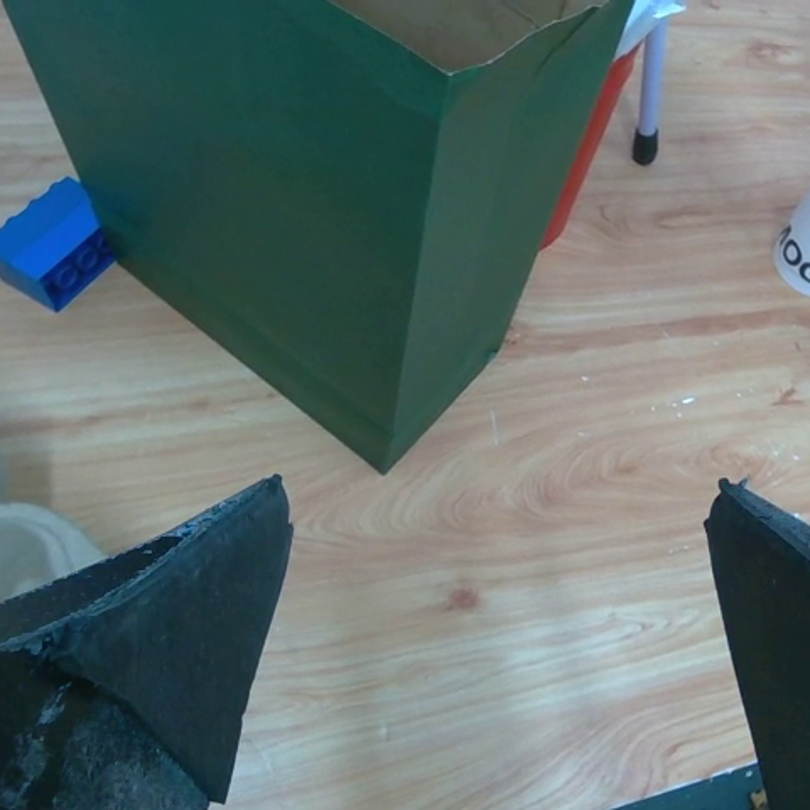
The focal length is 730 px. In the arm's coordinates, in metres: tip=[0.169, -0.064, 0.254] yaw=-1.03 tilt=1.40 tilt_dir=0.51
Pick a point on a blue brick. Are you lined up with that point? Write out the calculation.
Blue brick: pixel (48, 252)
Going straight down, the gripper lands at: (401, 681)
Offset right in the picture ≈ -0.210 m
Offset up in the picture ≈ 0.206 m
Picture right, in the arm's axes = (cos(yaw), sin(yaw)) = (cos(-1.03), sin(-1.03)) = (0.515, -0.857)
Picture up, in the arm's axes = (-sin(yaw), cos(yaw)) = (0.857, 0.515)
Move = offset right × picture right + offset up × picture up = -0.210 × (0.515, -0.857) + 0.206 × (0.857, 0.515) = (0.068, 0.286) m
New position = tip + move = (0.169, -0.064) + (0.068, 0.286) = (0.237, 0.222) m
Distance to move = √(0.068² + 0.286²) = 0.294 m
Lined up (within 0.02 m)? 0.294 ≥ 0.02, so no
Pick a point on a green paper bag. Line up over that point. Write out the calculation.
Green paper bag: pixel (321, 144)
Going straight down, the gripper lands at: (401, 681)
Offset right in the picture ≈ -0.052 m
Offset up in the picture ≈ 0.121 m
Picture right, in the arm's axes = (cos(yaw), sin(yaw)) = (cos(-1.03), sin(-1.03)) = (0.515, -0.857)
Picture up, in the arm's axes = (-sin(yaw), cos(yaw)) = (0.857, 0.515)
Move = offset right × picture right + offset up × picture up = -0.052 × (0.515, -0.857) + 0.121 × (0.857, 0.515) = (0.077, 0.107) m
New position = tip + move = (0.169, -0.064) + (0.077, 0.107) = (0.246, 0.043) m
Distance to move = √(0.077² + 0.107²) = 0.132 m
Lined up already (within 0.02 m)? 0.132 ≥ 0.02, so no
